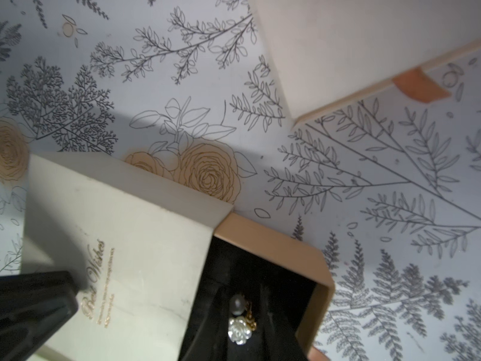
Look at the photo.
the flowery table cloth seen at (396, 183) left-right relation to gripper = right
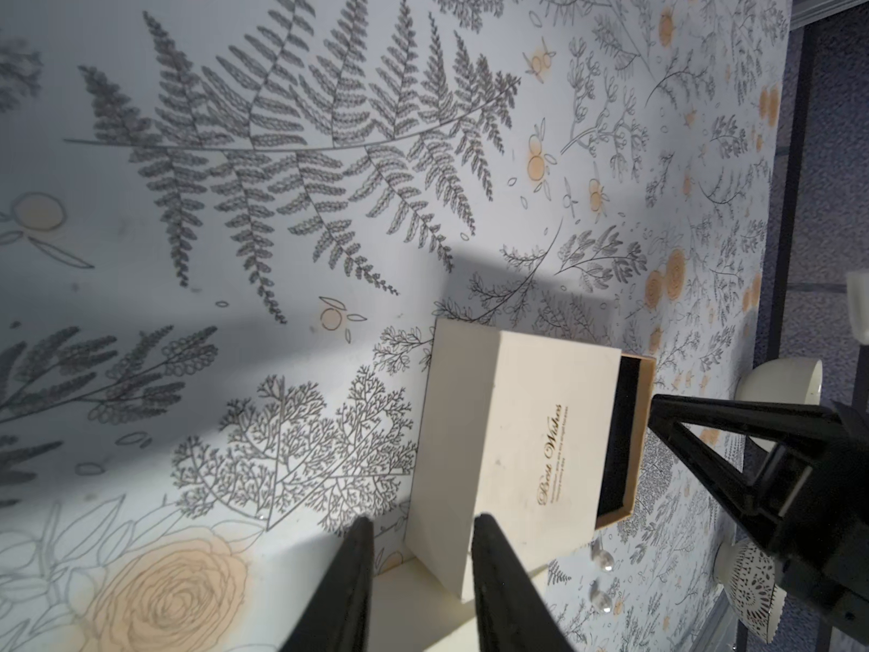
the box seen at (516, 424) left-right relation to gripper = right
